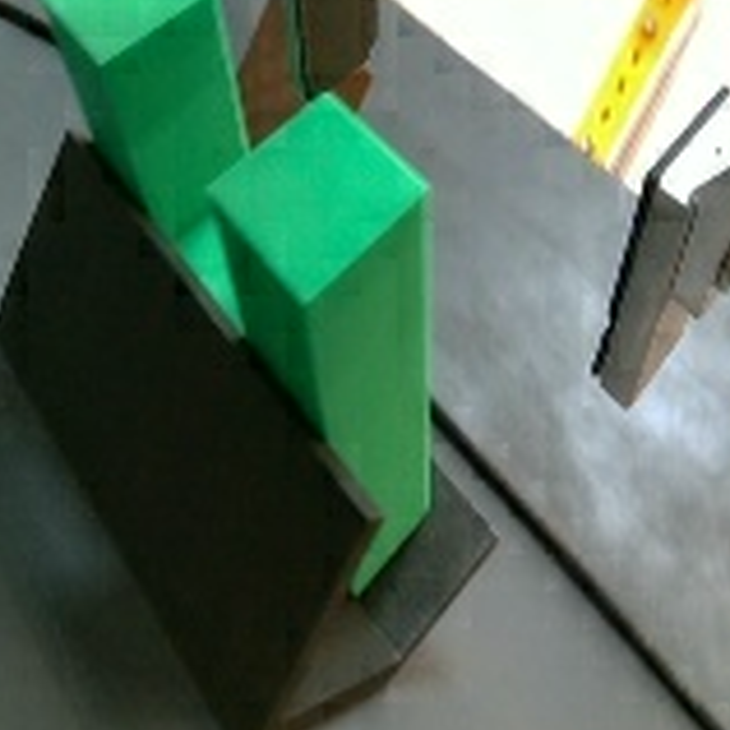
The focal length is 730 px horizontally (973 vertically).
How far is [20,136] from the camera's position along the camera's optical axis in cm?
32.6

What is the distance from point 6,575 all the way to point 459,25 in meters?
0.602

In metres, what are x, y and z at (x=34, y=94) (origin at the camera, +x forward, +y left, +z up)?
(0.379, 0.168, 0.104)

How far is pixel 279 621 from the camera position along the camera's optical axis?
0.149 meters

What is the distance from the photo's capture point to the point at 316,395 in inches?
5.57

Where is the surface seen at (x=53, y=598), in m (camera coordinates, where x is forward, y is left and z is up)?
(0.153, 0.063, -0.036)

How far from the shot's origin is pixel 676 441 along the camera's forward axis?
377 millimetres

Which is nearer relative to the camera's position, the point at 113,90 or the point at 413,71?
the point at 113,90

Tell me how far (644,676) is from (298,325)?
25.6 cm

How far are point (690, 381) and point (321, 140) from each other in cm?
32.2

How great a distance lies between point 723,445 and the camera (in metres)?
0.375

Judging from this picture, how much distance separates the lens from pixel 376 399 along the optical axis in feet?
0.516

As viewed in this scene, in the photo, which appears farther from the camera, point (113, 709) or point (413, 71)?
point (413, 71)

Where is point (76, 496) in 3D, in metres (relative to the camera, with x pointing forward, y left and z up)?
(0.179, 0.069, -0.024)

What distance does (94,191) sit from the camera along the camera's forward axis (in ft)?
0.609

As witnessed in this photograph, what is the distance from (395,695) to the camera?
0.198 metres

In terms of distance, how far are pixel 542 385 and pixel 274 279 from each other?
290 mm

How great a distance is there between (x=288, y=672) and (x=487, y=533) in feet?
0.267

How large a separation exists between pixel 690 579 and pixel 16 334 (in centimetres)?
29.9

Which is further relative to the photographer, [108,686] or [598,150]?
[598,150]

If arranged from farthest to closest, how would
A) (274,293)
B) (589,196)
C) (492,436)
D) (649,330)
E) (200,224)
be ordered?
(589,196)
(492,436)
(200,224)
(274,293)
(649,330)

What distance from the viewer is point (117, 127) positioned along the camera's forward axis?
16.8cm

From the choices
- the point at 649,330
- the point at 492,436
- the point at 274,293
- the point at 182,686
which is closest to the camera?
the point at 649,330
